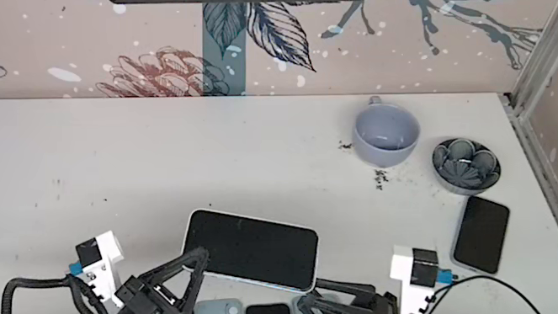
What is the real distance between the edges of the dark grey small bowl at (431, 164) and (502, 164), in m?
0.117
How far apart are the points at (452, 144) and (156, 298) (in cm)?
70.2
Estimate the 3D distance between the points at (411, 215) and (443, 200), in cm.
6.7
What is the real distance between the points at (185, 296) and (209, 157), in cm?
53.9
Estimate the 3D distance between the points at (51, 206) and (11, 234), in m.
0.087
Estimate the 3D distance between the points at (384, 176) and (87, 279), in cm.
65.2
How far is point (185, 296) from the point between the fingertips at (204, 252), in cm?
5.9
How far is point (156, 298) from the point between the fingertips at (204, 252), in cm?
7.7
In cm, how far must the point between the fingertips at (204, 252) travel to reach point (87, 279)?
13.6
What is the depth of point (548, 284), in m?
0.985
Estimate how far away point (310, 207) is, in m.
1.078
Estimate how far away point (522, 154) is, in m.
1.166
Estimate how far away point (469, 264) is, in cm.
99.1
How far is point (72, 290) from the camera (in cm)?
67.1
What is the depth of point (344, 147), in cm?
117.4
